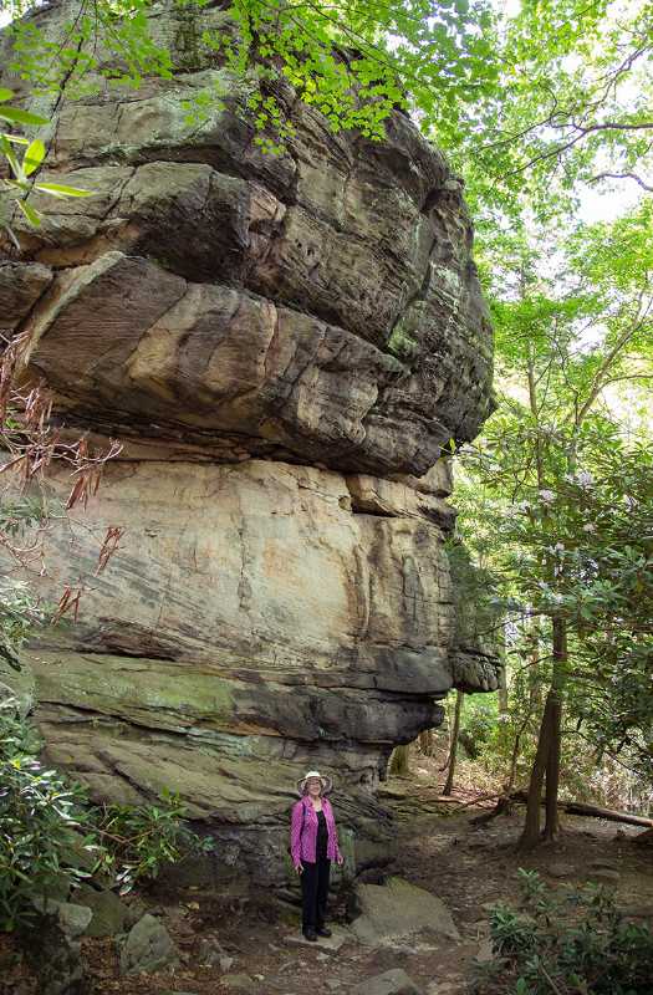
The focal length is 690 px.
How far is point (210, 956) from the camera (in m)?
6.756
